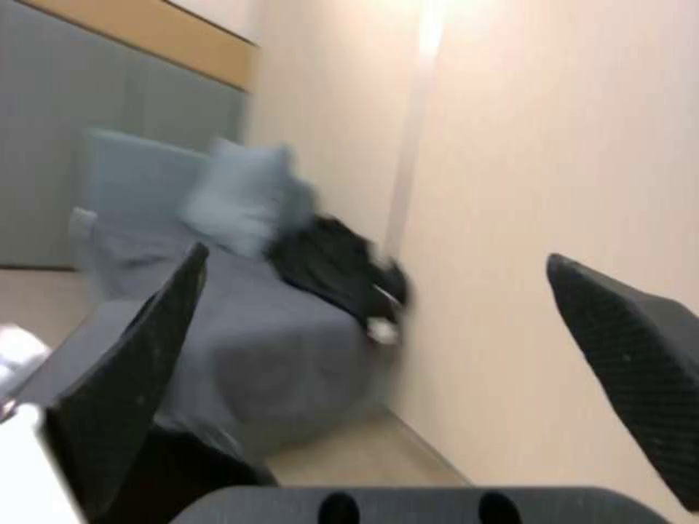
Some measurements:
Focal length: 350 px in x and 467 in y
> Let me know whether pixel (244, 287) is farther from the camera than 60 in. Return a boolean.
false
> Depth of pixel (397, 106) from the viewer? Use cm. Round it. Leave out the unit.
131
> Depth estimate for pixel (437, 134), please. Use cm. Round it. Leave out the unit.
117
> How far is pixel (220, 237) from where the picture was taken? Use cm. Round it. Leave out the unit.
141
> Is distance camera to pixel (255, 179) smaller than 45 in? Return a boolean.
false
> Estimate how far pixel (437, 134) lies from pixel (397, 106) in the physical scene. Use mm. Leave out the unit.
210
